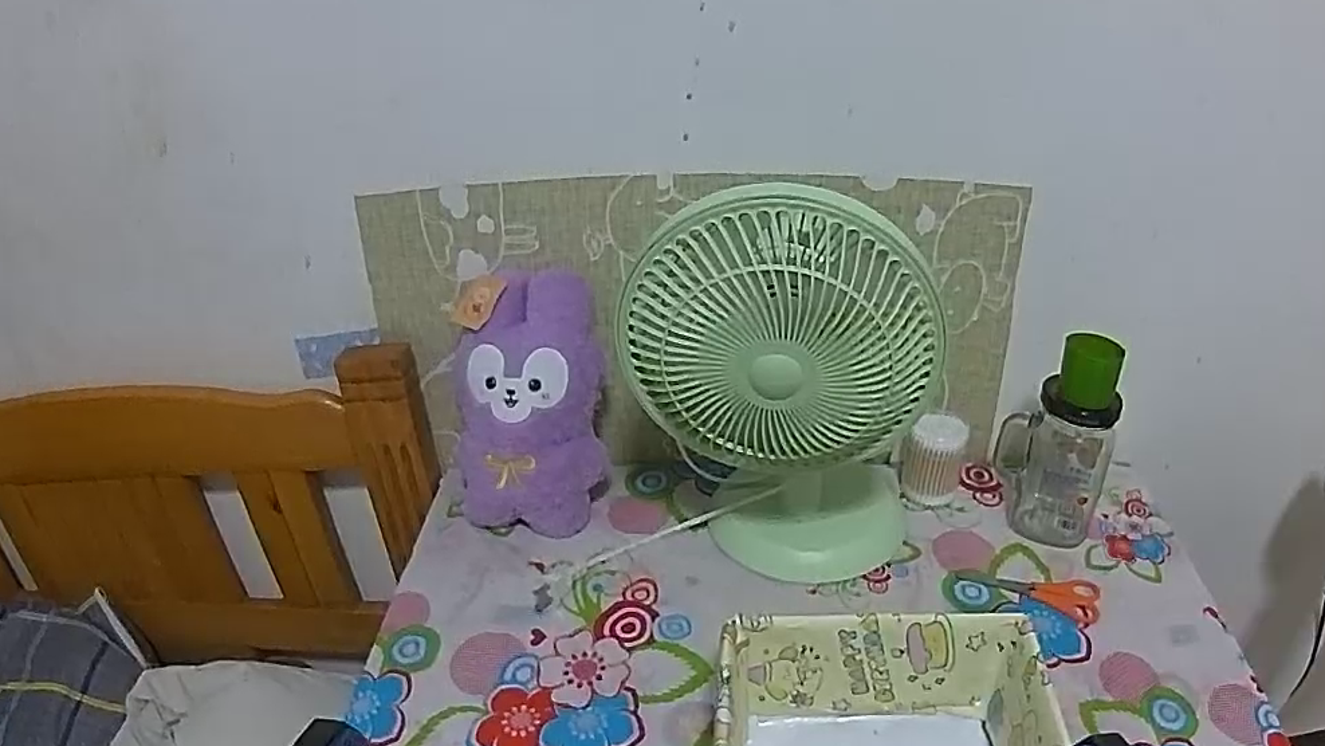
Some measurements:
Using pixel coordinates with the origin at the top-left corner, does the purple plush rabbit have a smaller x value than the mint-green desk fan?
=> Yes
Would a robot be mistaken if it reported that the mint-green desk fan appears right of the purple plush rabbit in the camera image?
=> No
